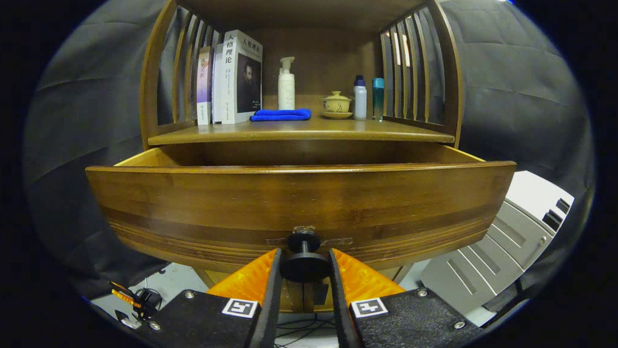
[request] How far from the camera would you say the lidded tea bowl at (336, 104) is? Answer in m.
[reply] 0.450
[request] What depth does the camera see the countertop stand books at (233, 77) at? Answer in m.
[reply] 0.350
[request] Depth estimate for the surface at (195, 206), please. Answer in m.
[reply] 0.137
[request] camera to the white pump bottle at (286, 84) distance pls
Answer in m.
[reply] 0.445
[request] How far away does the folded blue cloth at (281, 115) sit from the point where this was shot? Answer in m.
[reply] 0.426
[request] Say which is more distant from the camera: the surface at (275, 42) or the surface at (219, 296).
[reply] surface at (275, 42)
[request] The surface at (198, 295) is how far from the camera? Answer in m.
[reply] 0.061
